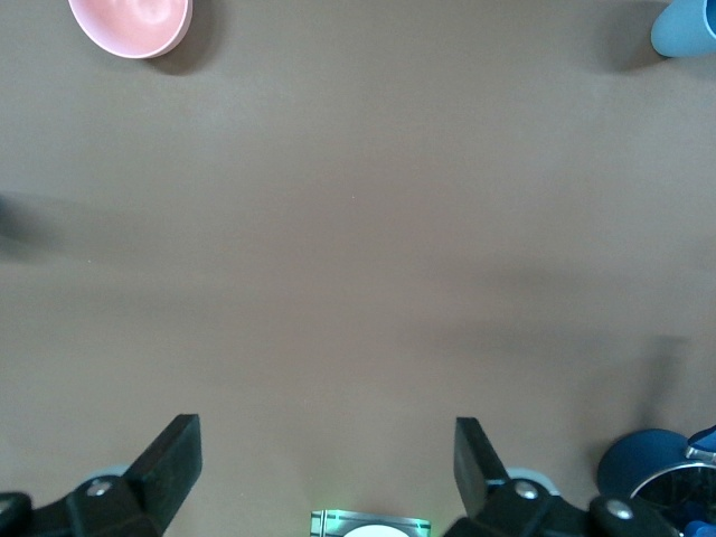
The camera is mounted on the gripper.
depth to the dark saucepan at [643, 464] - 59 centimetres
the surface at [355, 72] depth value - 53 centimetres
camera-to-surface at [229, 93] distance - 54 centimetres
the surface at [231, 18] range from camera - 52 centimetres
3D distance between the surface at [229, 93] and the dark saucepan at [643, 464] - 74 centimetres
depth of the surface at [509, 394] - 64 centimetres
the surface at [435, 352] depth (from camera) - 62 centimetres
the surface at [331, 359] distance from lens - 63 centimetres
